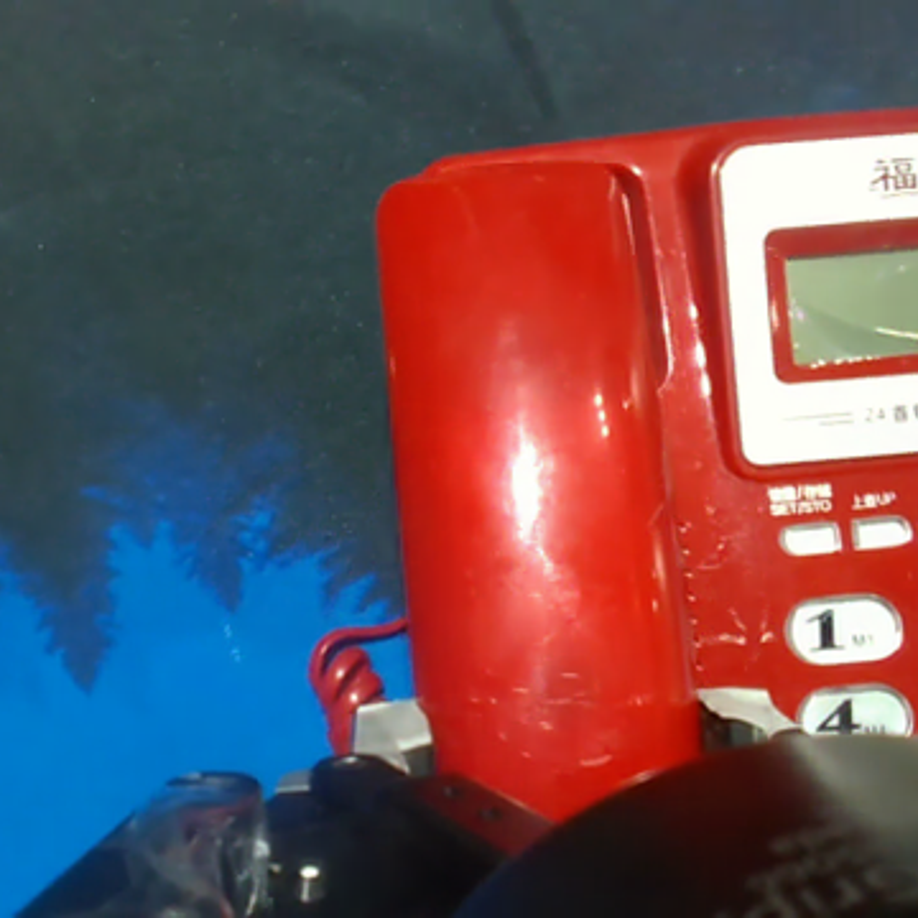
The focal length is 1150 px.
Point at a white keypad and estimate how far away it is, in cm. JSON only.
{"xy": [845, 626], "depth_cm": 24.0}
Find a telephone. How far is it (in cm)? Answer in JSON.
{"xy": [773, 335], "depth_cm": 24.4}
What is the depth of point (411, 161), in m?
0.315
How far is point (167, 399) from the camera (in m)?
0.297
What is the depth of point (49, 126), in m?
0.316
